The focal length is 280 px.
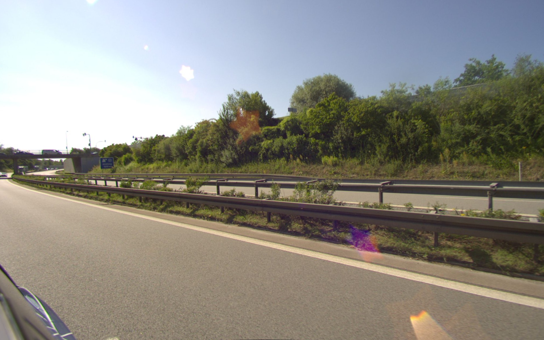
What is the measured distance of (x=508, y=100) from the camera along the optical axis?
2001cm

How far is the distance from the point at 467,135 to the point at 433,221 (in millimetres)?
18784

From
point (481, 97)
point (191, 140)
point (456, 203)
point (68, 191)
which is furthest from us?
point (191, 140)

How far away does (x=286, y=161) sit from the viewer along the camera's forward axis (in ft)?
97.7

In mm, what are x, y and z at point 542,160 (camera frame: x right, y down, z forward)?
(15990, -480, 16459)

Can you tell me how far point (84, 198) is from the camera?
1769 centimetres

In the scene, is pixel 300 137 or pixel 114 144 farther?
pixel 114 144

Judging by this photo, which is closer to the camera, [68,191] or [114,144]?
[68,191]

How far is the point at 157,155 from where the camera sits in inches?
1975

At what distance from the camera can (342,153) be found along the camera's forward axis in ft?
83.3

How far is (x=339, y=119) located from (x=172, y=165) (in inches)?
1171

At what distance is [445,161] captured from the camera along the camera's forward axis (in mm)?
19868

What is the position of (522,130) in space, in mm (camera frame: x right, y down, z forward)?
(16185, -2369, 17999)

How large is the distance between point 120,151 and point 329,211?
74.8m

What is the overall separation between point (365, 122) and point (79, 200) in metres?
23.5

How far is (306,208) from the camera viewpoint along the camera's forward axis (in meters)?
6.27

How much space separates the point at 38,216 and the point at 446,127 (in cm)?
2384

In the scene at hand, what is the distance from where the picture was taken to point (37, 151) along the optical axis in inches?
3117

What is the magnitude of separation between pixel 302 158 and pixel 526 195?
23123 millimetres

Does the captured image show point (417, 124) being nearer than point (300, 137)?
Yes

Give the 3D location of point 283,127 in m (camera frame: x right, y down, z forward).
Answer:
(1.98, -5.19, 36.04)

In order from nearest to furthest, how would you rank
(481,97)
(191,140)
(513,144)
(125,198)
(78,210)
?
(78,210) < (125,198) < (513,144) < (481,97) < (191,140)

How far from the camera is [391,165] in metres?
21.9
